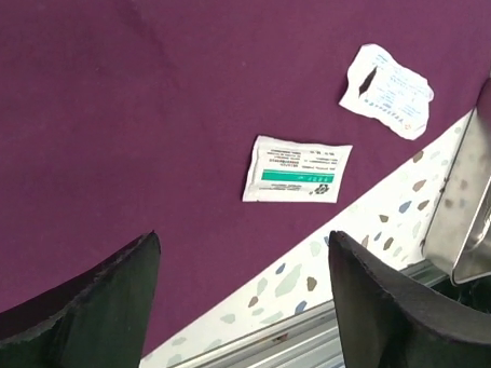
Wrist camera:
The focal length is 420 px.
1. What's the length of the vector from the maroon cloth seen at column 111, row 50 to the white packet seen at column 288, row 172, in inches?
5.8 inches
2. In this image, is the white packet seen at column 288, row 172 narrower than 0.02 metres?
No
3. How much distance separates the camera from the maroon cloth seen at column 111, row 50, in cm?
21.2 centimetres
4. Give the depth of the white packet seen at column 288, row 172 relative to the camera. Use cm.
30.6 centimetres
